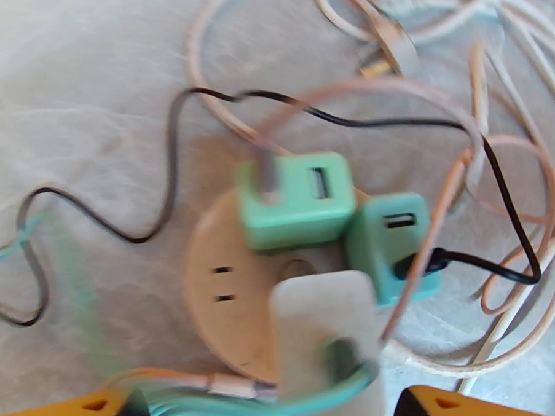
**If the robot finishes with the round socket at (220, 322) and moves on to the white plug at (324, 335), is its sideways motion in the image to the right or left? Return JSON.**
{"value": "right"}

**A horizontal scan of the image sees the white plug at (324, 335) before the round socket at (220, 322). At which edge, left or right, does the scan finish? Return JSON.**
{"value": "left"}

